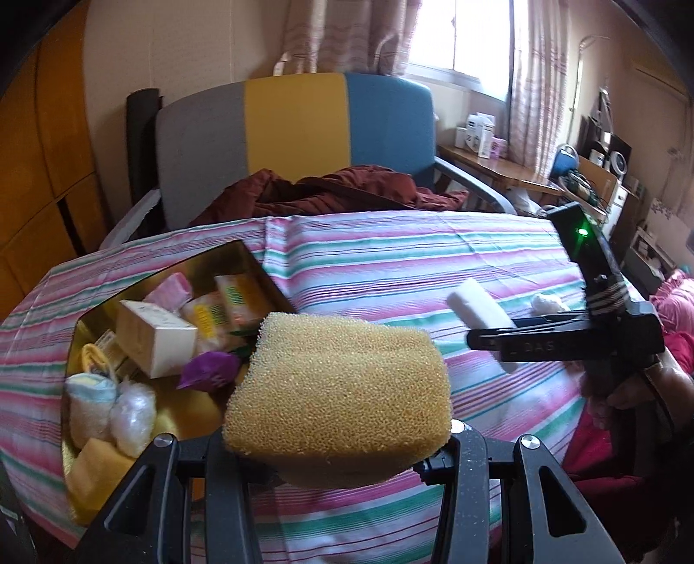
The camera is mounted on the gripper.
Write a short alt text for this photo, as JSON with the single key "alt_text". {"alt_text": "A gripper's black jaws hold a item in front of a striped tablecloth, with a tray of small goods beside it and a second gripper held on the right."}
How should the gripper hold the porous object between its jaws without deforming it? Close the jaws gently on its opposite sides, because it looks soft and could squash easily.
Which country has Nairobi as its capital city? Kenya
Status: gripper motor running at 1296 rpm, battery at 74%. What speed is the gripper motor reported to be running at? The gripper motor is reported to be running at 1296 rpm.
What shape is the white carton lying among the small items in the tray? It is a rectangular box with flat sides and straight edges.
I'd like the distance from the camera to the purple crumpled wrapper at 208,371. 19.1 cm
